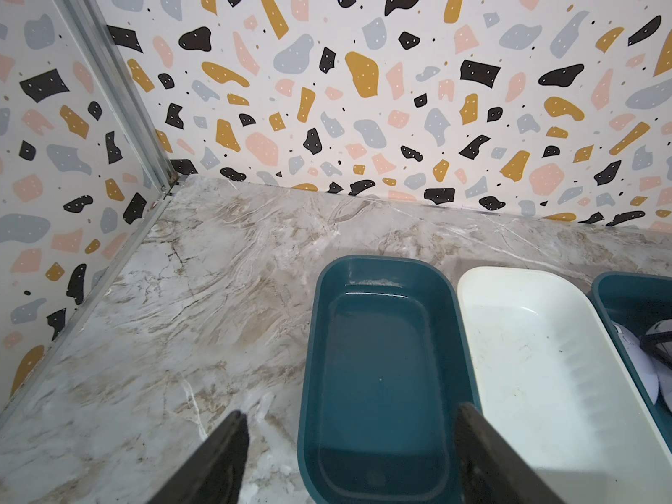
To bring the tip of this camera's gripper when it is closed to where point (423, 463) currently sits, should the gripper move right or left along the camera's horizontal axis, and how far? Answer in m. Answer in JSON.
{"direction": "right", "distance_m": 0.084}

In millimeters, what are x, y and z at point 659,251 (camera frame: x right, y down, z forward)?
(549, -1, 459)

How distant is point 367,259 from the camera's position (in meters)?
0.361

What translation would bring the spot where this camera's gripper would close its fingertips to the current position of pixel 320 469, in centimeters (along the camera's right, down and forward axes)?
(-1.8, 14.5, 17.6)

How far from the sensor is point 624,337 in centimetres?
32.3

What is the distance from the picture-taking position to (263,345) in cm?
34.8

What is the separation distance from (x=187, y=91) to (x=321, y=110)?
0.678 feet

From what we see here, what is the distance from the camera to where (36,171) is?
0.362m

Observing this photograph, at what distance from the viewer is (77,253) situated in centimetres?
41.7

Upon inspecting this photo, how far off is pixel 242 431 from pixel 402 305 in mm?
315

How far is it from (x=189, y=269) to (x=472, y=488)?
421mm

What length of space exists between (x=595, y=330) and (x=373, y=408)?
25.9 cm

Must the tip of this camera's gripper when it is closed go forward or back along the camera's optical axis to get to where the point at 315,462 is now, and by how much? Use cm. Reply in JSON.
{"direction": "forward", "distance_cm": 17.5}

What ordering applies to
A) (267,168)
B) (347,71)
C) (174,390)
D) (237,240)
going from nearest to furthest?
(174,390) < (347,71) < (237,240) < (267,168)

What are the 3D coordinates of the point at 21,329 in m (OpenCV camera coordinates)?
(-0.386, 0.089, 0.356)

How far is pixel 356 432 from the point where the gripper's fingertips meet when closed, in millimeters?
232

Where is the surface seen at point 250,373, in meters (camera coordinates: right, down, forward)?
(-0.099, 0.133, 0.327)

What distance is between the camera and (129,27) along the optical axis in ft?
1.308

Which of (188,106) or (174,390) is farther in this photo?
(188,106)

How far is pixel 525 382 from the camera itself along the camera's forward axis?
12.67 inches

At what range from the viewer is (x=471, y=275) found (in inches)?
13.94

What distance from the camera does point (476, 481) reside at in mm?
75

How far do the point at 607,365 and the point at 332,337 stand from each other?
29.7 centimetres

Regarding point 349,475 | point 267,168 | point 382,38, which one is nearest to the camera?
point 349,475

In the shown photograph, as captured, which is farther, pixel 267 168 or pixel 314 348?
pixel 267 168

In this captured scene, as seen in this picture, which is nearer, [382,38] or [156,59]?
[382,38]

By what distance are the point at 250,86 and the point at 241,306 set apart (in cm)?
30.2
